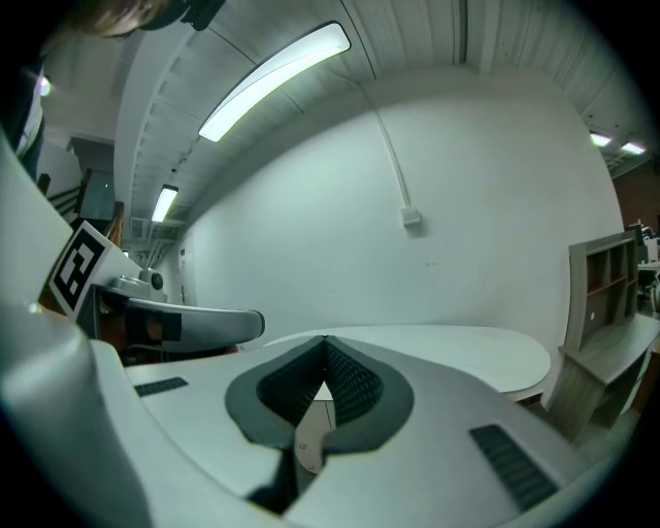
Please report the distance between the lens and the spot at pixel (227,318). 9.9 centimeters
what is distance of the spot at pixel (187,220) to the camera 231.6 centimeters
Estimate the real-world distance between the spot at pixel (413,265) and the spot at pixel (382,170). 63.2 centimeters
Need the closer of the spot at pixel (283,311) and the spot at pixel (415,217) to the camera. the spot at pixel (415,217)
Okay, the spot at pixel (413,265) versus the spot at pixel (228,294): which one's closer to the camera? the spot at pixel (413,265)
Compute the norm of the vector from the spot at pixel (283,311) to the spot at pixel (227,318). 120.9 centimeters
